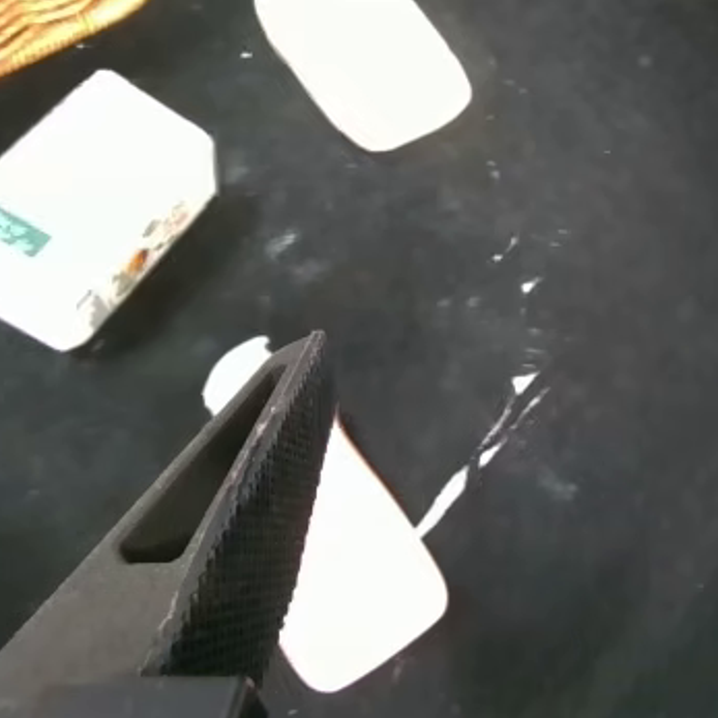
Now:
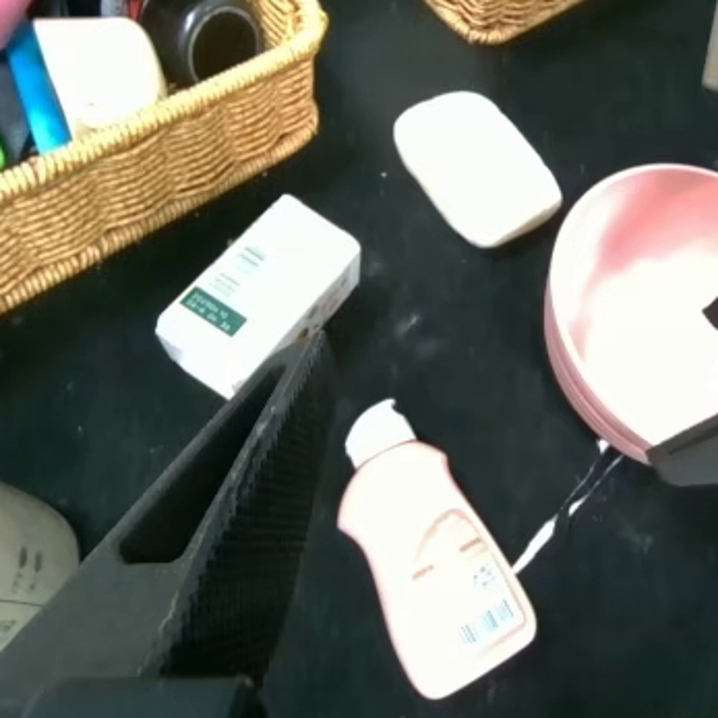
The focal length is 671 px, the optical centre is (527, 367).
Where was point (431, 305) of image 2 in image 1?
[311, 219]
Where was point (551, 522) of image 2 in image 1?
[461, 474]
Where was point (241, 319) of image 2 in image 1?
[43, 237]
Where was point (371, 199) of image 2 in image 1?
[227, 85]
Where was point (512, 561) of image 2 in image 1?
[416, 523]
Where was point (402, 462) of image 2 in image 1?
hidden
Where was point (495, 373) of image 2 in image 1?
[392, 302]
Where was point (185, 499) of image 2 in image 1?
on the gripper
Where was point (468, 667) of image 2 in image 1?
[365, 654]
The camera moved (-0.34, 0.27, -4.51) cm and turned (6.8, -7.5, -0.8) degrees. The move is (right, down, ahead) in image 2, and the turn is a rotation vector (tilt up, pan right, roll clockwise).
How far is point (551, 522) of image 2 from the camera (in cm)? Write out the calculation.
In image 1: (461, 474)
Lens distortion: small
Without the rotation = (461, 474) rotated by (-6.8, 7.5, 0.8) degrees = (546, 557)
Shift in y = 557 − 522 = 35 px
Pixels from centre = 557 − 367 = 190 px
Depth = (focal length × move down − pixels from centre × move ahead) / shift = (671 × 0.27 − 190 × (-4.51)) / 35 = (181.17 − (-856.9)) / 35 = 1038.07 / 35 = 29.7 cm
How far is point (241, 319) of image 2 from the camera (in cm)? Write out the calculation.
In image 1: (43, 237)
Lens distortion: small
Without the rotation = (43, 237) rotated by (-6.8, 7.5, 0.8) degrees = (173, 320)
Shift in x = 173 − 241 = -68 px
Pixels from centre = 173 − 527 = -354 px
Depth = (focal length × move right − pixels from centre × move ahead) / shift = (671 × (-0.34) − (-354) × (-4.51)) / (-68) = (-228.14 − 1596.54) / (-68) = -1824.68 / (-68) = 26.8 cm
